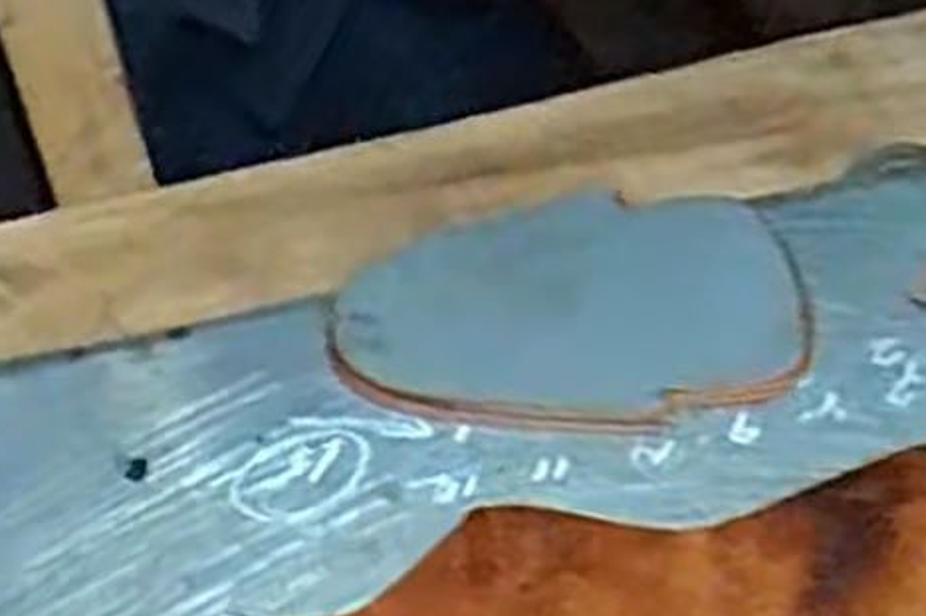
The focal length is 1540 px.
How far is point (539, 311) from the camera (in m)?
0.507
